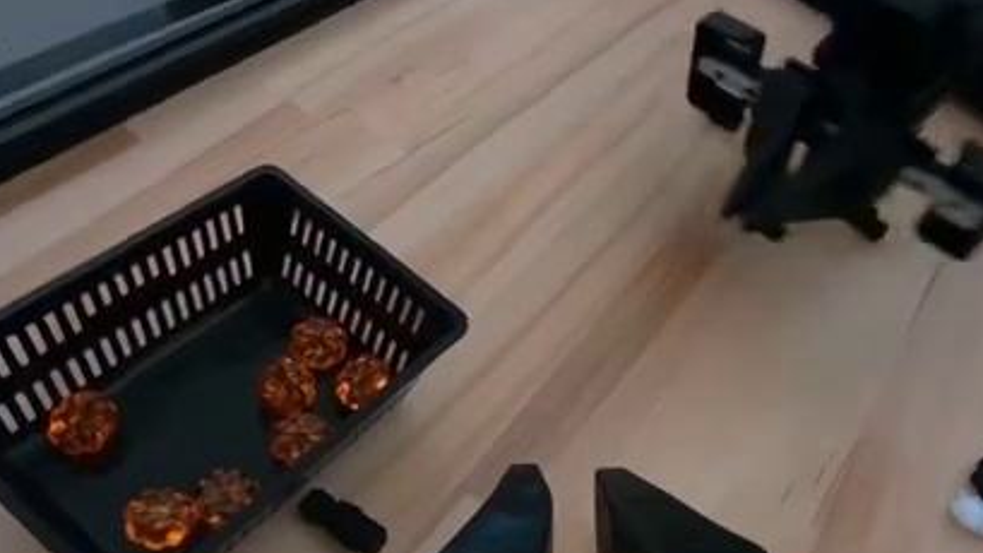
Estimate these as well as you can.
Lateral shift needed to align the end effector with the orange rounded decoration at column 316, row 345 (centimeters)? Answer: left by 9.6 centimeters
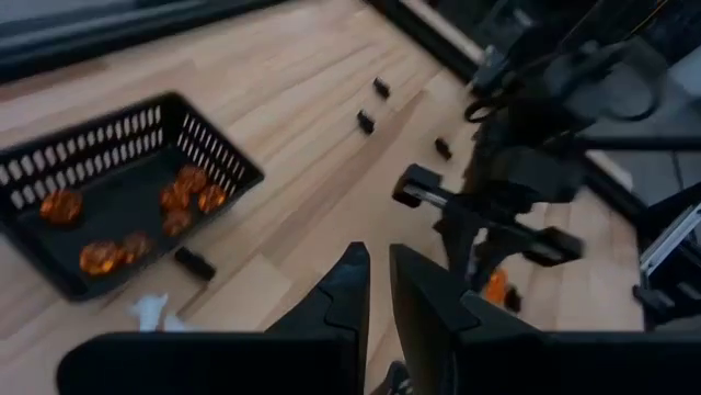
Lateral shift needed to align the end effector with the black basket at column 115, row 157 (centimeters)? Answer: left by 20.5 centimeters
